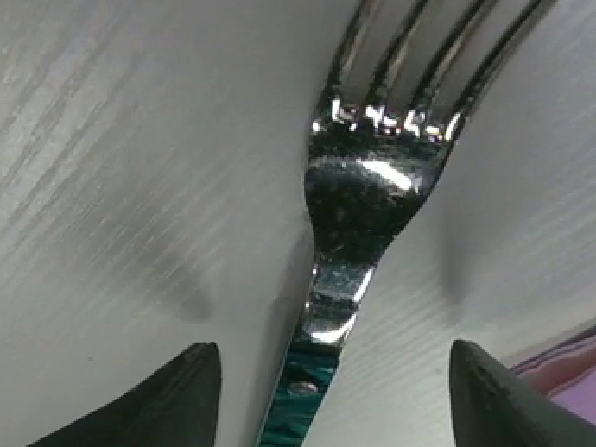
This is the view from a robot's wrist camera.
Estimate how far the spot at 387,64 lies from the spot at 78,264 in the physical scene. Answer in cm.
7.8
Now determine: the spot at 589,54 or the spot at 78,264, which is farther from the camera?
spot at 78,264
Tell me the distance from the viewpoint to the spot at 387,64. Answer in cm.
9.8
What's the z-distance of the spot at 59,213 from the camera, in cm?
12.9
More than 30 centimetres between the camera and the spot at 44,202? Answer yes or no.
no
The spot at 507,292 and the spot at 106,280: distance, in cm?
8.3
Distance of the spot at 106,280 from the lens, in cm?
14.3
